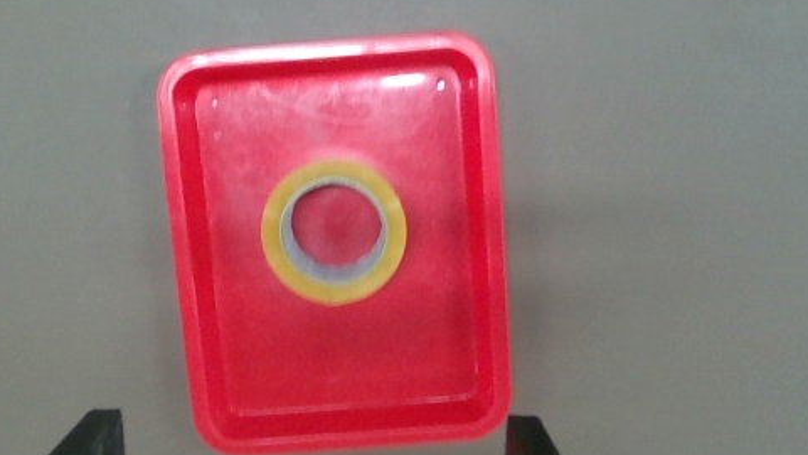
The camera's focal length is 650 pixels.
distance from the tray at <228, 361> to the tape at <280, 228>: 5.6 in
